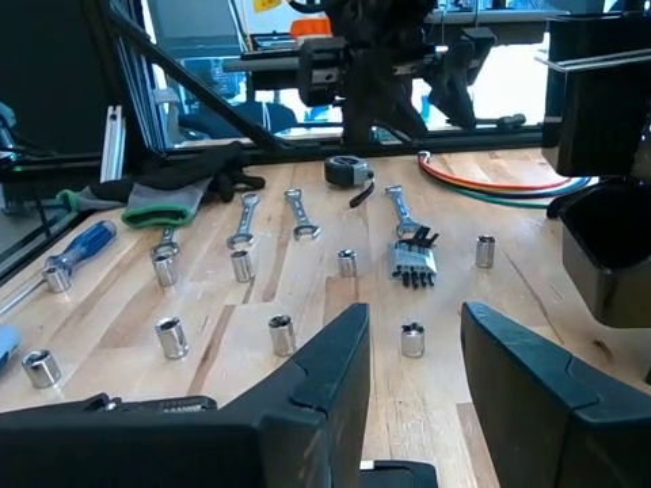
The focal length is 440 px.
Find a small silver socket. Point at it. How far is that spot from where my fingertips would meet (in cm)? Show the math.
Where the fingertips would meet: at (419, 322), depth ≈ 10.9 cm
Small silver socket: at (38, 361), depth ≈ 29.9 cm
Forward = object depth − fingertip depth = 29.9 − 10.9 = 19.0 cm
Right of the fingertips ≈ -24.4 cm
Down from the fingertips ≈ 6.0 cm
Total distance = √(forward² + right² + down²) = √(19.0² + (-24.4)² + 6.0²) = 31.5 cm
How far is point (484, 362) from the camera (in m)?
0.09
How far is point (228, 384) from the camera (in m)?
0.30
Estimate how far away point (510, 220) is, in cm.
50.0
